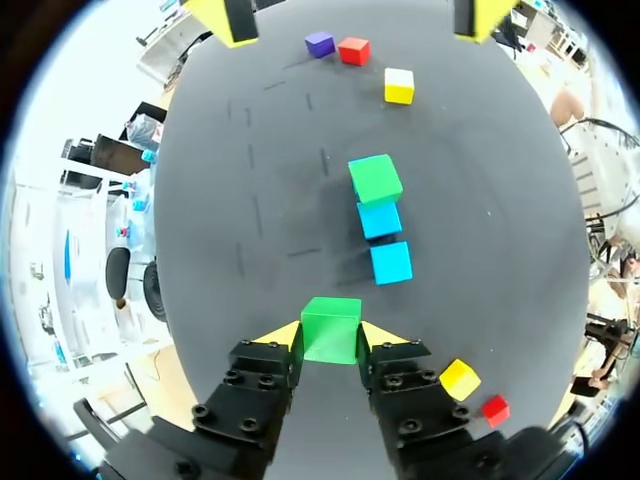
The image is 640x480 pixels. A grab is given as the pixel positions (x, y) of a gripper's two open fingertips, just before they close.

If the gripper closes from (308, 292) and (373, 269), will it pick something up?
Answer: No

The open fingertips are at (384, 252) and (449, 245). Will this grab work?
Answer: No

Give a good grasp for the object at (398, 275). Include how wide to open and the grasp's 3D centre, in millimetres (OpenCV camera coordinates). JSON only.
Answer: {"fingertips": [[360, 267], [416, 256]], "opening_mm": 52, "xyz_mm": [53, 16, 183]}

